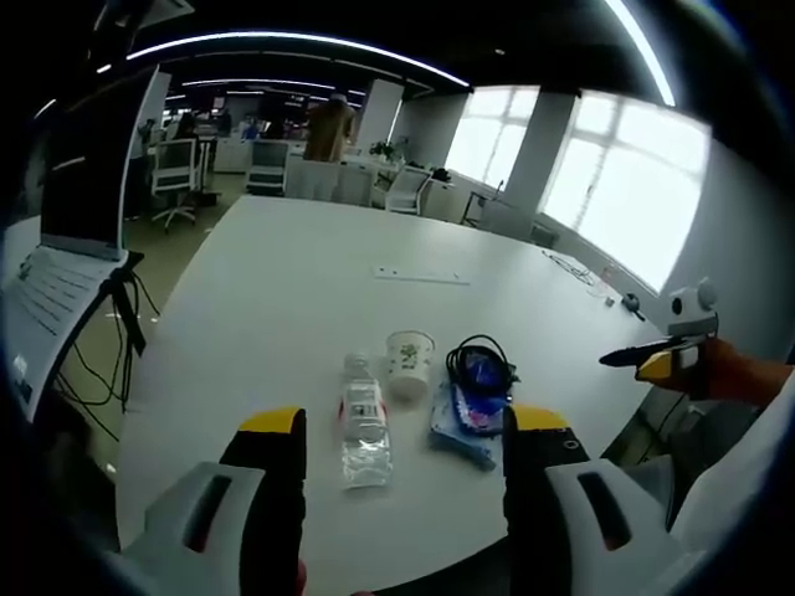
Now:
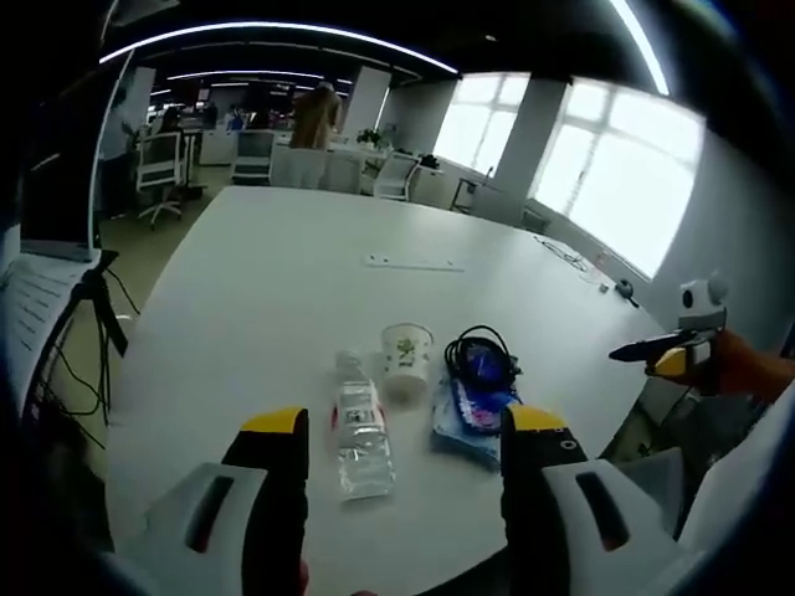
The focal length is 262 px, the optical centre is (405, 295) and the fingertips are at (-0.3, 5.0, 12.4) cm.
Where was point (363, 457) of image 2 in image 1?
[364, 448]
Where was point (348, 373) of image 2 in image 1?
[355, 374]
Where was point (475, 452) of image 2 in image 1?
[470, 451]
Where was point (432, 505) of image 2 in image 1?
[428, 498]
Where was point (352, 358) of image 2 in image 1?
[359, 360]
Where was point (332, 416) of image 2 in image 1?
[338, 410]
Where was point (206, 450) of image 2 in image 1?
[214, 444]
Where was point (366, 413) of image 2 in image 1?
[370, 408]
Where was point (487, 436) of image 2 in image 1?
[482, 437]
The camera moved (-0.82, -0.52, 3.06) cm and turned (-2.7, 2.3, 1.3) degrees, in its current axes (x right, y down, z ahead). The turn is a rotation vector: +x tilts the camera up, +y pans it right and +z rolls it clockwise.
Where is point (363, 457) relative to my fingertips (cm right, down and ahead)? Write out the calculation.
Match in image 1: (364, 448)
Lens distortion: too large to triangulate
Depth by eye ≈ 22.8 cm
Right of the camera ≈ -4.3 cm
Down from the camera ≈ 16.5 cm
From the fingertips = (right, down, depth) - fingertips = (-4.3, 16.5, 22.8) - (-0.3, 5.0, 12.4) = (-4.0, 11.5, 10.4) cm
Between the fingers? no
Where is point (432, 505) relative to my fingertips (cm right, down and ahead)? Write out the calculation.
Match in image 1: (428, 498)
Lens distortion: too large to triangulate
Depth by eye ≈ 20.8 cm
Right of the camera ≈ 2.8 cm
Down from the camera ≈ 22.1 cm
From the fingertips = (right, down, depth) - fingertips = (2.8, 22.1, 20.8) - (-0.3, 5.0, 12.4) = (3.1, 17.1, 8.4) cm
Between the fingers? no
